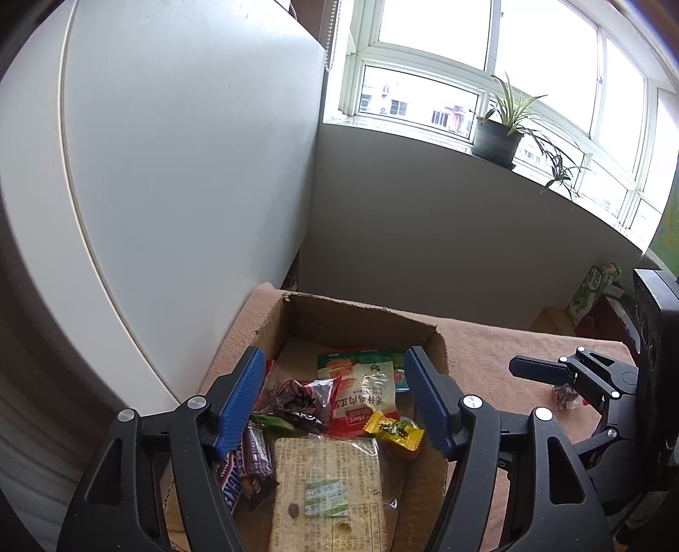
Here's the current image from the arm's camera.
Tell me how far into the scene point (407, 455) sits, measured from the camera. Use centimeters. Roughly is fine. 17
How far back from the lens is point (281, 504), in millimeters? 126
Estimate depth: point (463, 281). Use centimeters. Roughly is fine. 79
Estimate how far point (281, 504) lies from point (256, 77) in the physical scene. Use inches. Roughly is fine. 15
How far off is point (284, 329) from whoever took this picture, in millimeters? 276
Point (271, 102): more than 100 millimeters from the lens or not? yes
